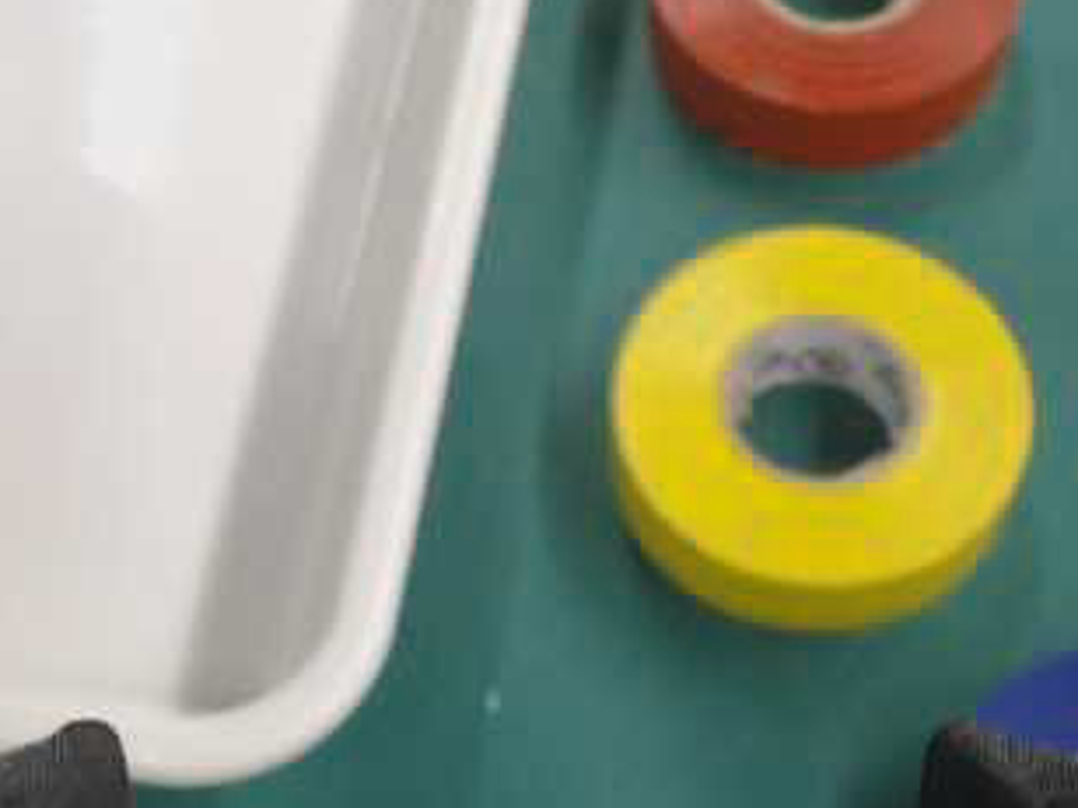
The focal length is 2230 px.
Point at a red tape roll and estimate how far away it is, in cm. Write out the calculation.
Pixel: (803, 92)
Endpoints: (652, 17), (1016, 17)
Span in the image = 1016 - 652 = 364 px
True span ~ 7.0 cm
Distance = focal length * true span / span in the image = 2230 * 7.0 / 364 = 42.9 cm
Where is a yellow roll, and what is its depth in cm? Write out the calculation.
Pixel: (834, 306)
Endpoints: (614, 430), (1030, 430)
Span in the image = 1030 - 614 = 416 px
True span ~ 7.3 cm
Distance = focal length * true span / span in the image = 2230 * 7.3 / 416 = 39.1 cm
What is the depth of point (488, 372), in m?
0.42
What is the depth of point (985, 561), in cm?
40.0
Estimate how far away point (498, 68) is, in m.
0.40
